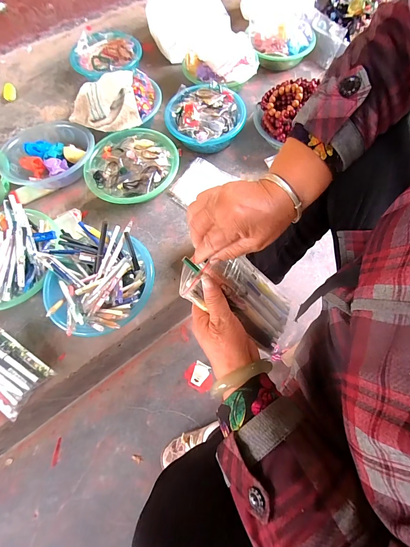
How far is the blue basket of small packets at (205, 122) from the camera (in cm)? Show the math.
Edge pixels: (164, 118), (247, 118)
True size ≈ 24.4 cm
Size in pixels = 247 − 164 = 83 px
Focal length ≈ 270 px
Distance from the camera = focal length × true size ÷ size in pixels = 270 × 24.4 ÷ 83 = 79.4 cm
